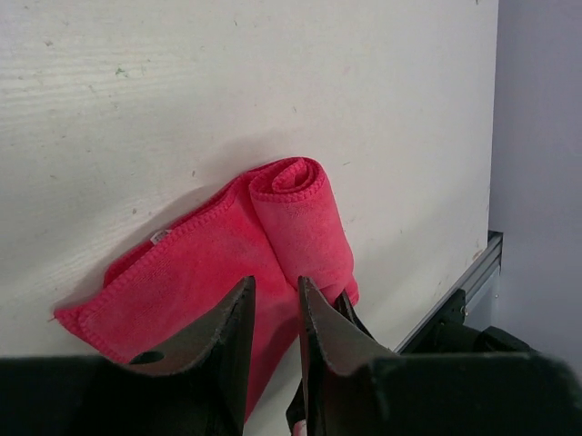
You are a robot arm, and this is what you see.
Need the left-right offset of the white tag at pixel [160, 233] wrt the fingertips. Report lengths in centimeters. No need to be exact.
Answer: Around 7 cm to the left.
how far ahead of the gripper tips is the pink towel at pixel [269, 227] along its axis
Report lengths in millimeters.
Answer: Something like 74 mm.
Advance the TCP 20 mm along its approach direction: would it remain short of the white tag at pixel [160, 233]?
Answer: yes
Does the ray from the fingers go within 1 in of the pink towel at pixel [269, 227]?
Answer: no
